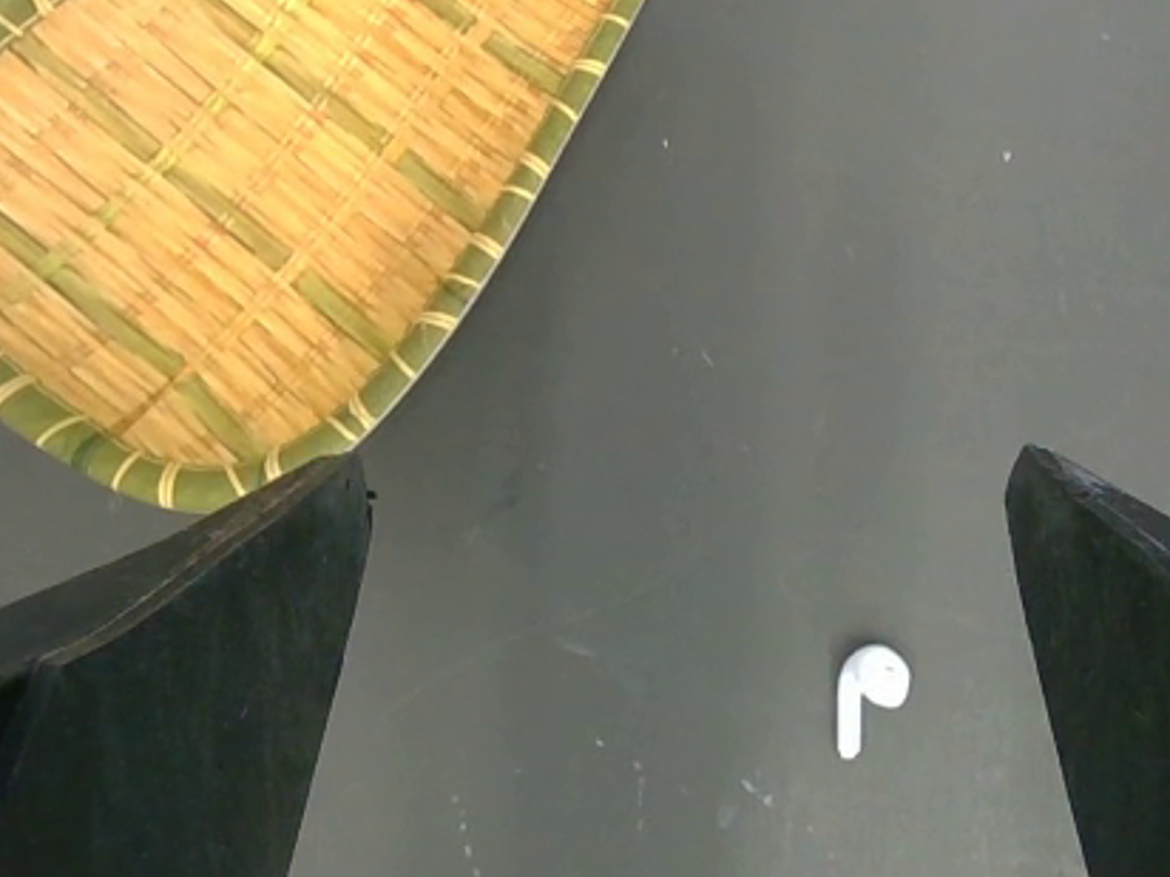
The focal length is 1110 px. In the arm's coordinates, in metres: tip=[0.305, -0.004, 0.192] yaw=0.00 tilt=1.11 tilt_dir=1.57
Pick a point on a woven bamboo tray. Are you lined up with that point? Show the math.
Woven bamboo tray: pixel (197, 188)
Where the gripper would land if it went straight down: (683, 552)
Offset right in the image: about -0.145 m
Offset up in the image: about 0.105 m
Image right, in the arm's axes = (cos(yaw), sin(yaw)) = (cos(0.00), sin(0.00)) = (1.000, 0.000)
Image up, in the arm's axes = (-sin(yaw), cos(yaw)) = (0.000, 1.000)
Move = offset right * image right + offset up * image up = -0.145 * (1.000, 0.000) + 0.105 * (0.000, 1.000) = (-0.145, 0.105) m
New position = tip + move = (0.305, -0.004) + (-0.145, 0.105) = (0.160, 0.101) m
Length of the move = sqrt((-0.145)^2 + 0.105^2) = 0.179 m
Lined up (within 0.02 m)? 0.179 >= 0.02, so no
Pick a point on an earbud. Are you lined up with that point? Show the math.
Earbud: pixel (873, 676)
Where the gripper would land if it went straight down: (683, 552)
Offset right in the image: about 0.053 m
Offset up in the image: about -0.034 m
Image right, in the arm's axes = (cos(yaw), sin(yaw)) = (cos(0.00), sin(0.00)) = (1.000, 0.000)
Image up, in the arm's axes = (-sin(yaw), cos(yaw)) = (0.000, 1.000)
Move = offset right * image right + offset up * image up = 0.053 * (1.000, 0.000) + (-0.034) * (0.000, 1.000) = (0.053, -0.034) m
New position = tip + move = (0.305, -0.004) + (0.053, -0.034) = (0.358, -0.038) m
Length of the move = sqrt(0.053^2 + (-0.034)^2) = 0.063 m
Lined up (within 0.02 m)? 0.063 >= 0.02, so no
